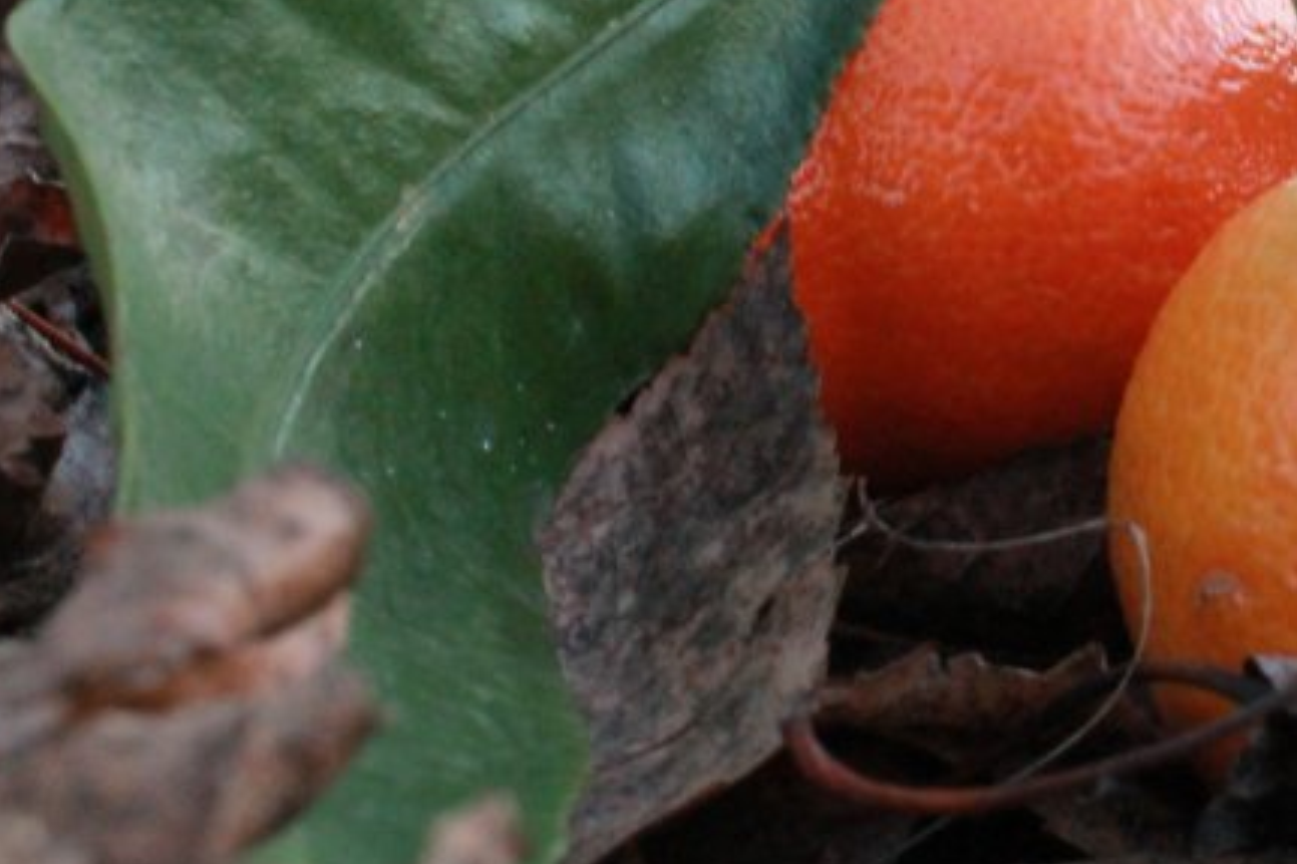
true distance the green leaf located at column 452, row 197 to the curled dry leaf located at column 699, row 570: 3.9 cm
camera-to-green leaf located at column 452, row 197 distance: 30.2 cm
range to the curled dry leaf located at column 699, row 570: 31.4 cm
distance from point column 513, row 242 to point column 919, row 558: 5.7 cm
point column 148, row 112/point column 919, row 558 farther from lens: point column 919, row 558
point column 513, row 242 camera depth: 30.6 cm
